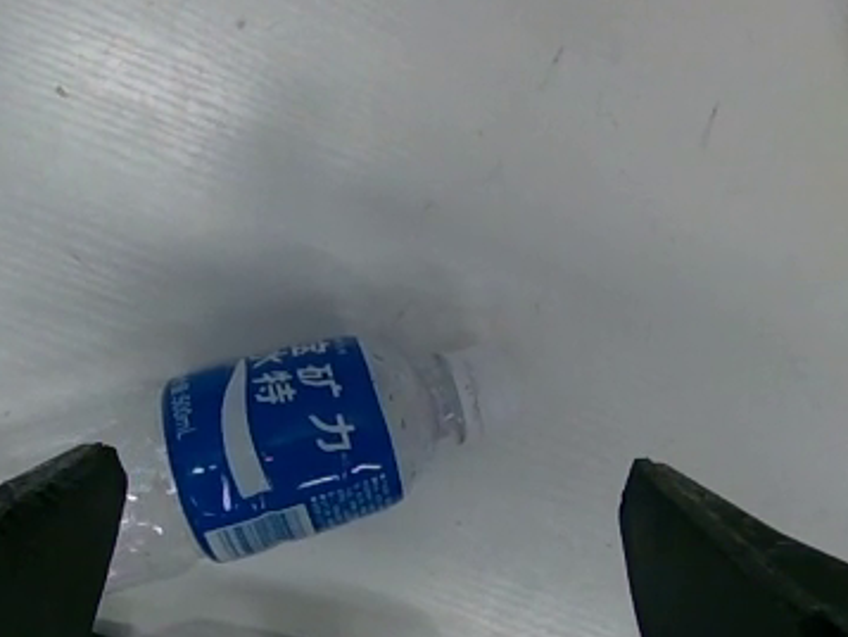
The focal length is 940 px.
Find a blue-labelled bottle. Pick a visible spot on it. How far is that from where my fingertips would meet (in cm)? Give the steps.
Where the fingertips would meet: pixel (367, 469), depth ≈ 14.9 cm
Blue-labelled bottle: pixel (255, 452), depth ≈ 28.6 cm
Forward = object depth - fingertip depth = 28.6 - 14.9 = 13.7 cm
Right of the fingertips ≈ -4.0 cm
Down from the fingertips ≈ 1.0 cm
Distance = √(forward² + right² + down²) = √(13.7² + (-4.0)² + 1.0²) = 14.3 cm
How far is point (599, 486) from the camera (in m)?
0.37
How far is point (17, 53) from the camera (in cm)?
30.4
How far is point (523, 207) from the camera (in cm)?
33.9
